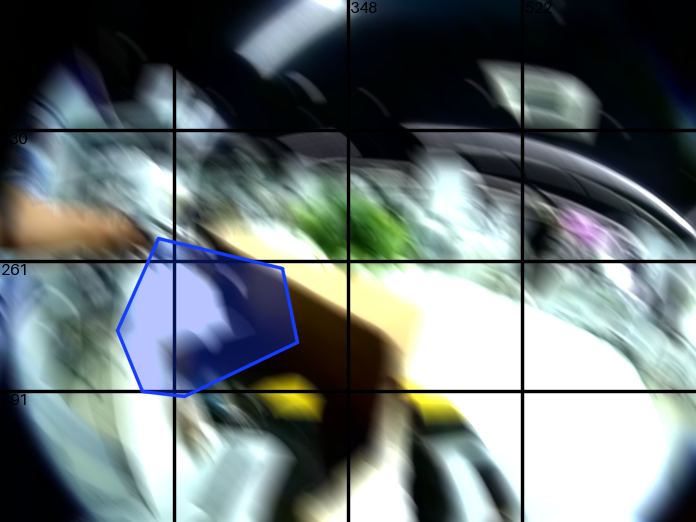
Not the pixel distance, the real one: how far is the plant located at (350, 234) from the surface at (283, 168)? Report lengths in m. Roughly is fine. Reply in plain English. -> A straight line from the plant located at (350, 234) to the surface at (283, 168) would be 6.2 m long.
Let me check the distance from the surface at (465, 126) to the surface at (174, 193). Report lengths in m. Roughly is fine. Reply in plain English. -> The direct distance between the surface at (465, 126) and the surface at (174, 193) works out to 4.1 m.
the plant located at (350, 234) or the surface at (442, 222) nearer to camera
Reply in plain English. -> Of the plant located at (350, 234) and the surface at (442, 222), the shallower in depth is the plant located at (350, 234).
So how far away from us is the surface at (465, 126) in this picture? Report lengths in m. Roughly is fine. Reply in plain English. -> Looking through the camera, the surface at (465, 126) is about 2.9 m away.
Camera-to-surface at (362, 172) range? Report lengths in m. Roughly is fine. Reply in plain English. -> Judging by eye, the surface at (362, 172) is 5.5 m from the camera.
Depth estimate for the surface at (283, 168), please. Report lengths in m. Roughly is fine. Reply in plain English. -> The estimated depth of the surface at (283, 168) from the camera is 5.6 m.
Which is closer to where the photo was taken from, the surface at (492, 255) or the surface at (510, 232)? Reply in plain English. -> When the surface at (492, 255) and the surface at (510, 232) are compared by distance to the camera, the closer is the surface at (492, 255).
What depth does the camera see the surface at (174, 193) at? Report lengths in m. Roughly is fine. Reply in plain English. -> From the lens, the surface at (174, 193) is about 0.2 m away.
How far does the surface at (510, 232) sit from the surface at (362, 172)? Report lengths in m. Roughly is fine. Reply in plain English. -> The surface at (362, 172) and the surface at (510, 232) sit about 4.1 m from each other.
